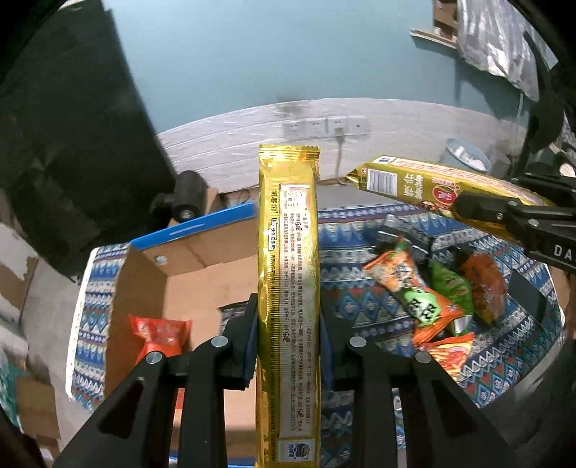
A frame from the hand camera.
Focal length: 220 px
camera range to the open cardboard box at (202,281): 14.2 inches
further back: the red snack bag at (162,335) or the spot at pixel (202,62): the spot at pixel (202,62)
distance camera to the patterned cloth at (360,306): 11.6 inches
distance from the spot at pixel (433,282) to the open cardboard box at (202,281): 15.0 inches
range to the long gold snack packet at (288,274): 4.2 inches
